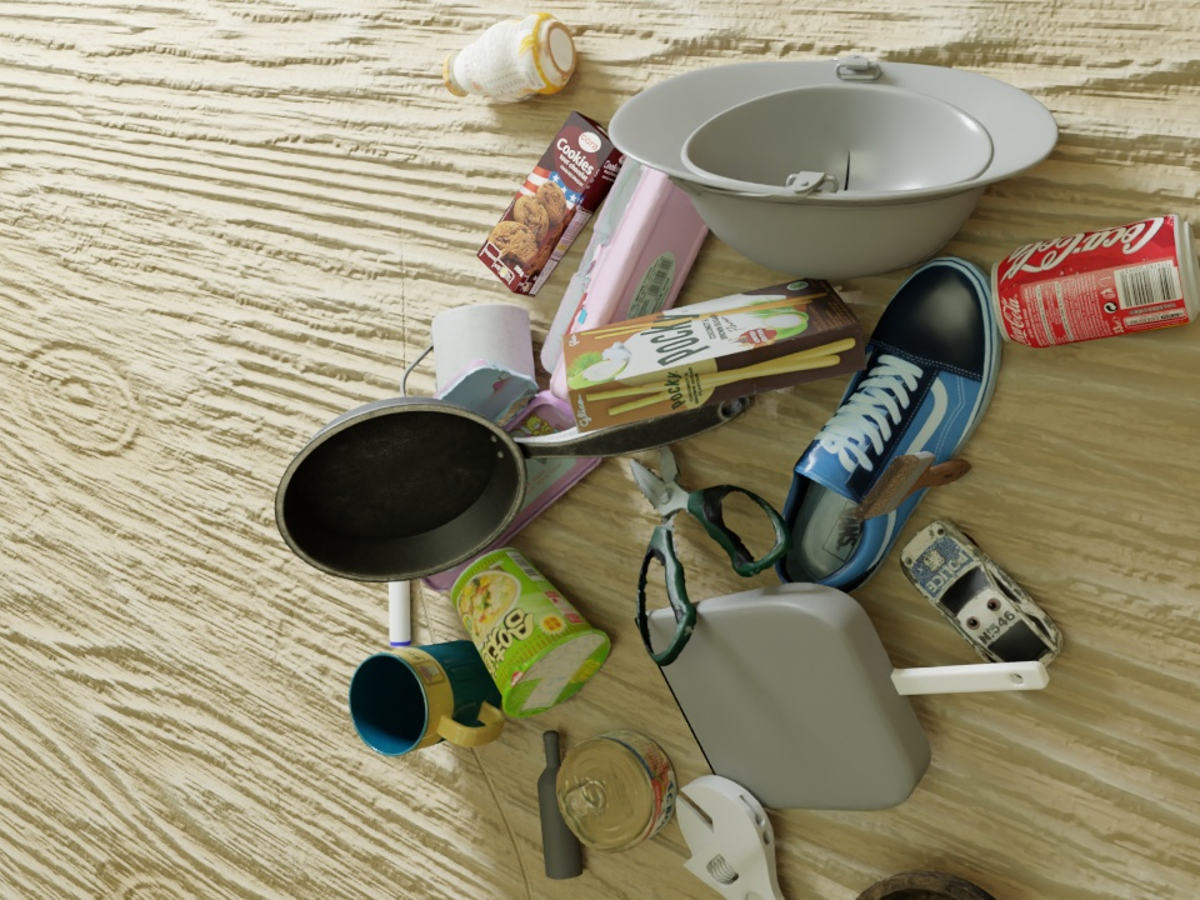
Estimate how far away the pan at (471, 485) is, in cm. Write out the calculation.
Edges: (277, 524), (749, 398)
Actual size ≈ 36.1 cm
Size in pixels = √((749 - 277)² + (524 - 398)²) = 489 px
Focal length ≈ 1150 px
Distance from the camera = focal length · actual size / size in pixels = 1150 · 36.1 / 489 = 84.9 cm
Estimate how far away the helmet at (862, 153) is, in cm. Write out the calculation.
Edges: (609, 136), (1058, 136)
Actual size ≈ 29.2 cm
Size in pixels = 1058 - 609 = 449 px
Distance from the camera = focal length · actual size / size in pixels = 1150 · 29.2 / 449 = 74.8 cm
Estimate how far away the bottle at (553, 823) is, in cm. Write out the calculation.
Edges: (549, 729), (565, 879)
Actual size ≈ 12.1 cm
Size in pixels = √((565 - 549)² + (879 - 729)²) = 151 px
Distance from the camera = focal length · actual size / size in pixels = 1150 · 12.1 / 151 = 92.2 cm
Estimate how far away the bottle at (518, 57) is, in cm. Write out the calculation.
Edges: (443, 76), (576, 49)
Actual size ≈ 11.1 cm
Size in pixels = √((576 - 443)² + (76 - 49)²) = 136 px
Distance from the camera = focal length · actual size / size in pixels = 1150 · 11.1 / 136 = 93.9 cm
